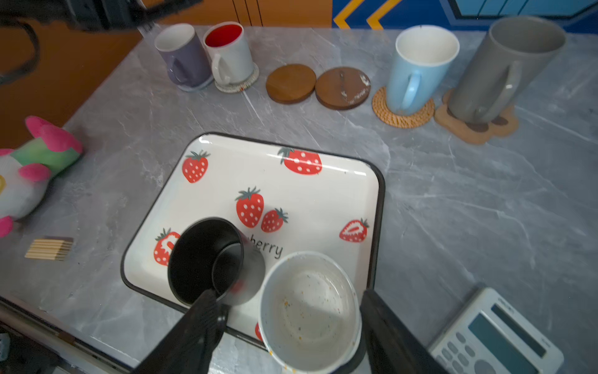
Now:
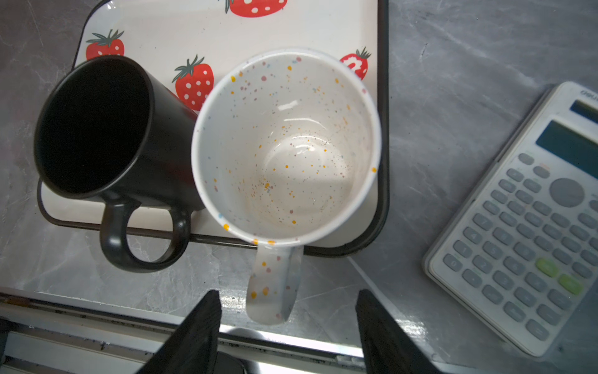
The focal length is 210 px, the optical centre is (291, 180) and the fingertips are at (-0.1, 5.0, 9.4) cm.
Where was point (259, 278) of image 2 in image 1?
out of view
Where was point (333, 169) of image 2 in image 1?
[333, 304]
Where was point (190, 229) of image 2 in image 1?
[226, 322]
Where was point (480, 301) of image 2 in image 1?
out of view
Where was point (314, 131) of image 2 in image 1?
[324, 273]
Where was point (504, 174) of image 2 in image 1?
[445, 344]
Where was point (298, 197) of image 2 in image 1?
[306, 319]
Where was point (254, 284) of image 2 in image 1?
out of view
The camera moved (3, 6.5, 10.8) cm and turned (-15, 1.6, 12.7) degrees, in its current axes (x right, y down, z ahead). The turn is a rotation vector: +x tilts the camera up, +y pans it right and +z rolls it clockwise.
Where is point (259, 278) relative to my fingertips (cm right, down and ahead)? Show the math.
Match in image 1: out of view, so can't triangulate
Depth by eye ~ 9.6 cm
Right of the camera ~ -1.4 cm
Down from the camera ~ 4.1 cm
Offset = (right, down, depth) - fingertips = (-1.4, 4.1, 9.6) - (-0.1, 5.0, 9.4) = (-1.3, -0.9, 0.2) cm
Between the fingers? maybe
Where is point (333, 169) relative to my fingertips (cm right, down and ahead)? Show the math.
Match in image 1: (333, 304)
Lens distortion: small, but non-square pixels can throw off triangulation
Depth by eye ~ 17.6 cm
Right of the camera = (x - centre x) * depth / focal length = (333 - 291) * 17.6 / 210 = 3.5 cm
Down from the camera = (y - centre y) * depth / focal length = (169 - 180) * 17.6 / 210 = -0.9 cm
Offset = (right, down, depth) - fingertips = (3.5, -0.9, 17.6) - (-0.1, 5.0, 9.4) = (3.6, -5.9, 8.2) cm
Between the fingers? no
